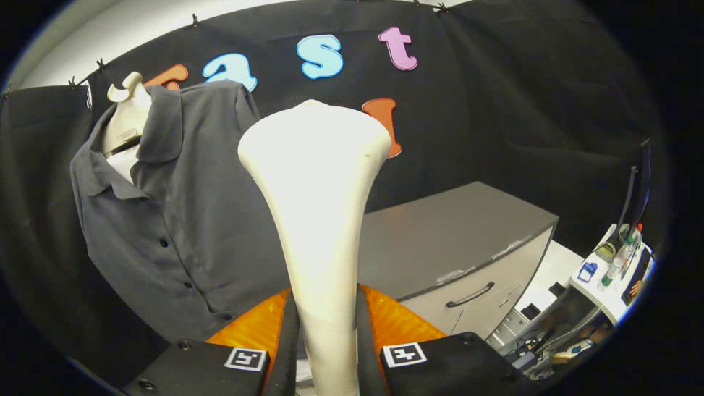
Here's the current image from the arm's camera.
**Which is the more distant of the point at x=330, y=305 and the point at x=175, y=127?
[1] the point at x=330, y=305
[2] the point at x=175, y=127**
2

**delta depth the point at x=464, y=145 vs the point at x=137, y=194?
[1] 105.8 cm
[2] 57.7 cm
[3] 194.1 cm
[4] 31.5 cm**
1

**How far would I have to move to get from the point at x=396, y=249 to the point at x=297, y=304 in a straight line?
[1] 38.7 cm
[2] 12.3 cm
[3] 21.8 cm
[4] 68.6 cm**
1

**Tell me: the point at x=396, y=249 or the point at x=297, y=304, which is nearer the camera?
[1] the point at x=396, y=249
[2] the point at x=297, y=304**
2

